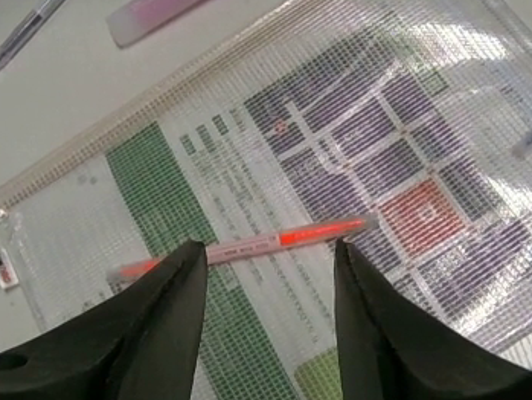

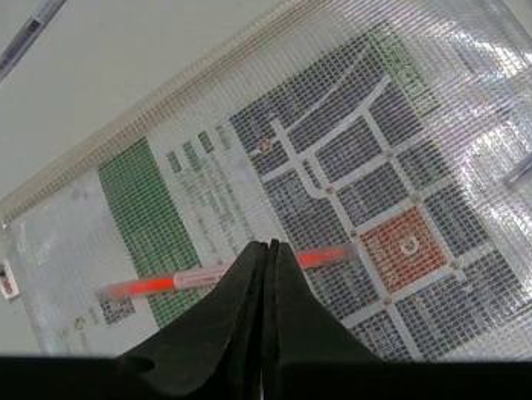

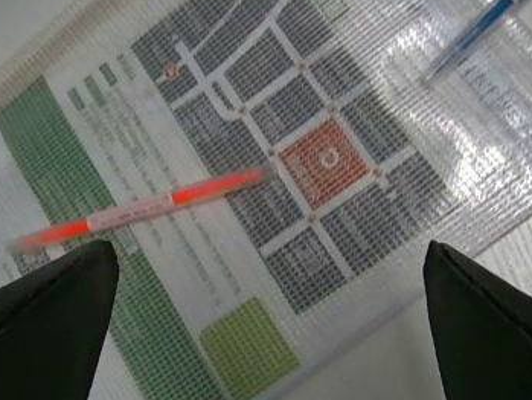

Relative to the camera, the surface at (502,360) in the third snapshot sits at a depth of 97 mm.
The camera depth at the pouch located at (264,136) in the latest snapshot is 299 mm.
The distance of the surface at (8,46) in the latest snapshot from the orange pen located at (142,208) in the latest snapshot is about 136 mm.
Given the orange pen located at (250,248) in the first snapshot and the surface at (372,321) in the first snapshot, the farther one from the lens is the orange pen located at (250,248) in the first snapshot.
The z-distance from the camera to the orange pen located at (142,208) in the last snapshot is 305 mm.
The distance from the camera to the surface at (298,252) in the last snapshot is 288 mm.
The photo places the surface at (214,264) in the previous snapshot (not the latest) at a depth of 335 mm.
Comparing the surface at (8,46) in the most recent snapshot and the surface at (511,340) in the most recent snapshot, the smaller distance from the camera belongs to the surface at (511,340) in the most recent snapshot.
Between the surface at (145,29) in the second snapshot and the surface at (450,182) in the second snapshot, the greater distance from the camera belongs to the surface at (145,29) in the second snapshot.
